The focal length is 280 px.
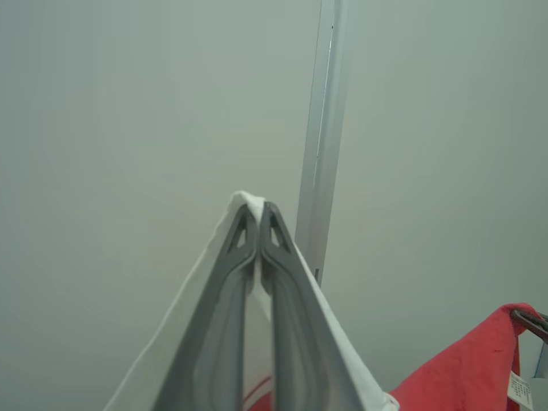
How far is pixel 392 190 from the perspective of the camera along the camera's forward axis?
1.987 ft

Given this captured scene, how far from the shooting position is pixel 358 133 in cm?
54.1

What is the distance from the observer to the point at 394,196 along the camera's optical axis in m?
0.610

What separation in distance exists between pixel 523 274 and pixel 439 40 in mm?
625

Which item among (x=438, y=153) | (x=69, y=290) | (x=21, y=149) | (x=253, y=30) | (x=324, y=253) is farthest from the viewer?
(x=438, y=153)

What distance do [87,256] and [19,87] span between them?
24.3cm

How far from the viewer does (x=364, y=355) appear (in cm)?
66.7

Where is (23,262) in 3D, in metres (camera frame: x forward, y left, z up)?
(0.335, 0.334, -0.077)

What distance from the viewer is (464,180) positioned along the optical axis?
0.680 meters

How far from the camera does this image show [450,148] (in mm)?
642

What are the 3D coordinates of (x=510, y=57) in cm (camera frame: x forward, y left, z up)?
(62.1, -52.0, 32.5)

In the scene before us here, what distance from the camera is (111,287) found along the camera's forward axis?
392 mm

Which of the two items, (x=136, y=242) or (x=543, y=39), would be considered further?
(x=543, y=39)

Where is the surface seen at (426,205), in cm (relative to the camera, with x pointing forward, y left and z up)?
(65.4, -34.1, 0.1)

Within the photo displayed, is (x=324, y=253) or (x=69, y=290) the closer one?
(x=69, y=290)

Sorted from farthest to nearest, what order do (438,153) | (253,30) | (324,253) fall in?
(438,153) > (324,253) > (253,30)

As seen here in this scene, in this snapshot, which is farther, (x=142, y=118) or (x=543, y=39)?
(x=543, y=39)

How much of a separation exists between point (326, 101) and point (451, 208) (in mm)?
423

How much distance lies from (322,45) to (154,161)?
0.339 metres

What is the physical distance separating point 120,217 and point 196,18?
0.311m

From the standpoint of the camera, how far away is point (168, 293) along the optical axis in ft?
1.423

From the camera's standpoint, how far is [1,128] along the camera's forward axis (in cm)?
31.5

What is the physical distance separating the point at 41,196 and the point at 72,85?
0.154m
